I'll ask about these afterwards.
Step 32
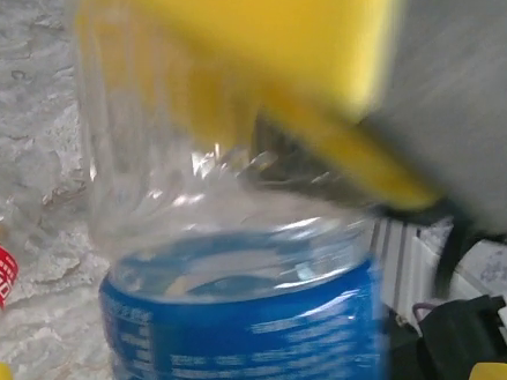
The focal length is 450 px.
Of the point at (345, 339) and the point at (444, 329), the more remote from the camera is the point at (444, 329).
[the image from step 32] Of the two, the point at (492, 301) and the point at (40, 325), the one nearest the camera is the point at (40, 325).
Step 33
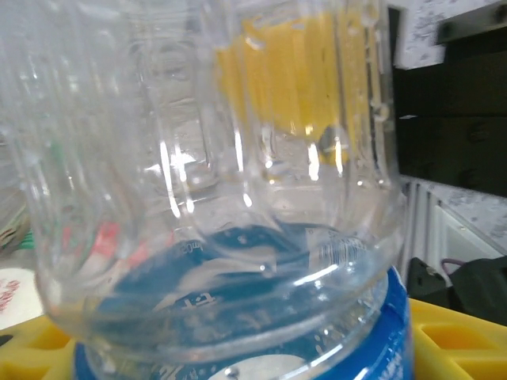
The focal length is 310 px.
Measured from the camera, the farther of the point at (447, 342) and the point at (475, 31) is the point at (475, 31).
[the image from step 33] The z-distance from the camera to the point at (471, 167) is 11 cm.
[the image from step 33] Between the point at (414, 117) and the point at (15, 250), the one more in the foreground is the point at (414, 117).
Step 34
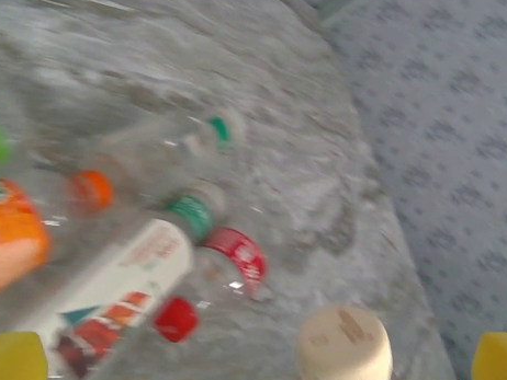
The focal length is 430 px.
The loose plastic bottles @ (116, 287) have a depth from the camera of 25 cm.
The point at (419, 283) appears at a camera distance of 70 cm.
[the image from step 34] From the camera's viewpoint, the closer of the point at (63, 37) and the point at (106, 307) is the point at (106, 307).
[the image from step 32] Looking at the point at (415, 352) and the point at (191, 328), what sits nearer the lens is the point at (191, 328).
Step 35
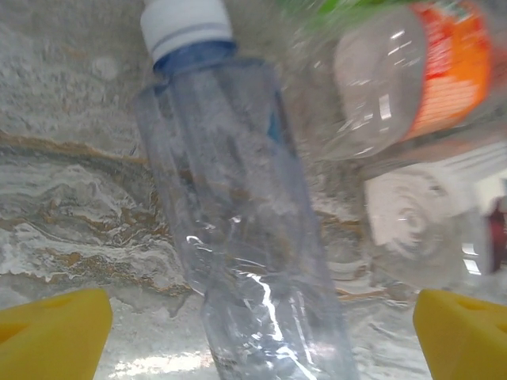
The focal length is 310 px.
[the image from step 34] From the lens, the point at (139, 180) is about 31 cm away.
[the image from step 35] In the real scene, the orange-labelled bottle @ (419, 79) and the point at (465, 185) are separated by 4 cm, point to point.
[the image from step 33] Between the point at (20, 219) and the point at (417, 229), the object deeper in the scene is the point at (417, 229).
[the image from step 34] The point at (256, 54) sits 58 cm from the camera.
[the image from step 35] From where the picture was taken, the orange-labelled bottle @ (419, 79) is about 12 cm away.
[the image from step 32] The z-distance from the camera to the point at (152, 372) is 8 cm.
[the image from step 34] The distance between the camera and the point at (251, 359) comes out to 39 cm.
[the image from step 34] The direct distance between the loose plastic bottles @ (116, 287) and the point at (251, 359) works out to 19 cm.
